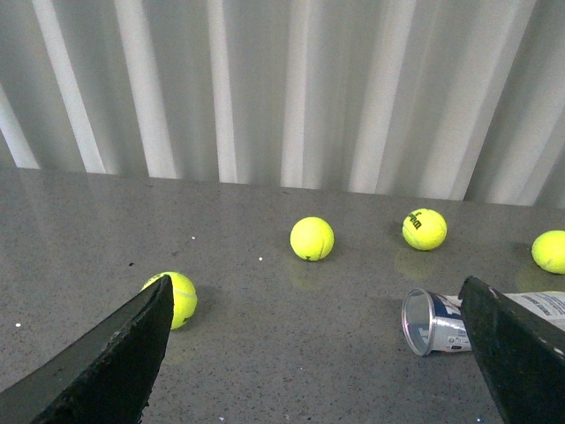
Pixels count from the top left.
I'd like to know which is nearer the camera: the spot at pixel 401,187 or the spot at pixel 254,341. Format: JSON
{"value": "spot at pixel 254,341"}
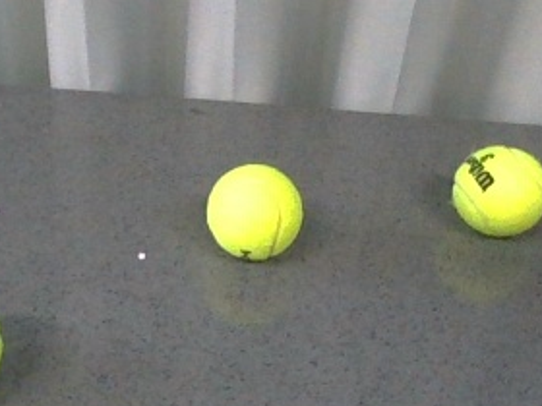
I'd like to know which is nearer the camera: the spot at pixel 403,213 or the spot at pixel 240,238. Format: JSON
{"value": "spot at pixel 240,238"}
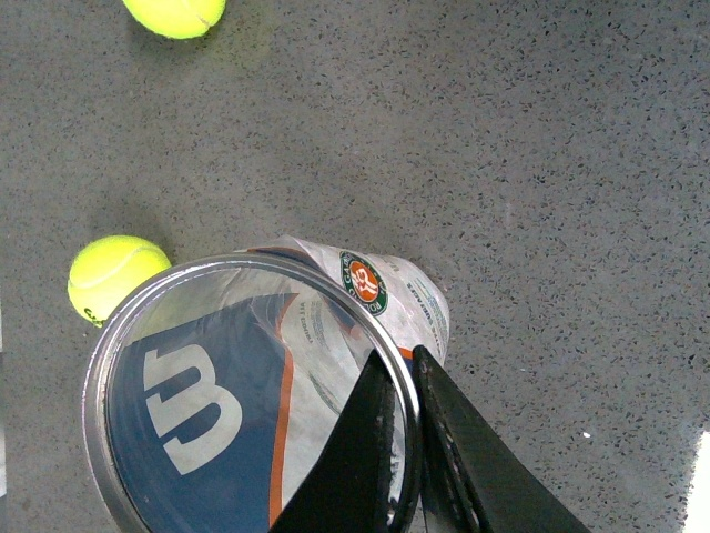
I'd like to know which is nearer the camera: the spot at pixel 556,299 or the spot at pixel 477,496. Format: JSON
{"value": "spot at pixel 477,496"}
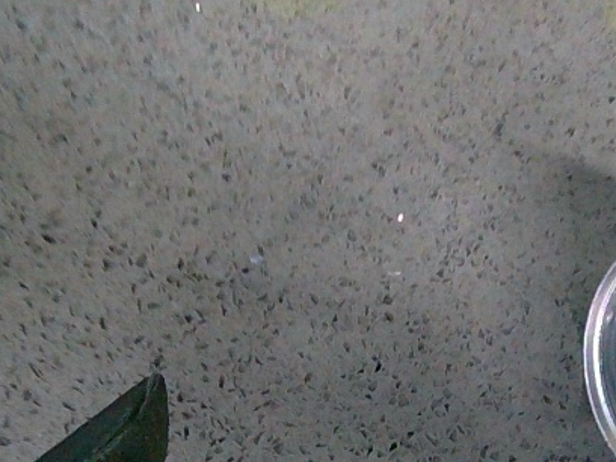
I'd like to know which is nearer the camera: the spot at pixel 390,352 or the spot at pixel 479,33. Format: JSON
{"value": "spot at pixel 390,352"}
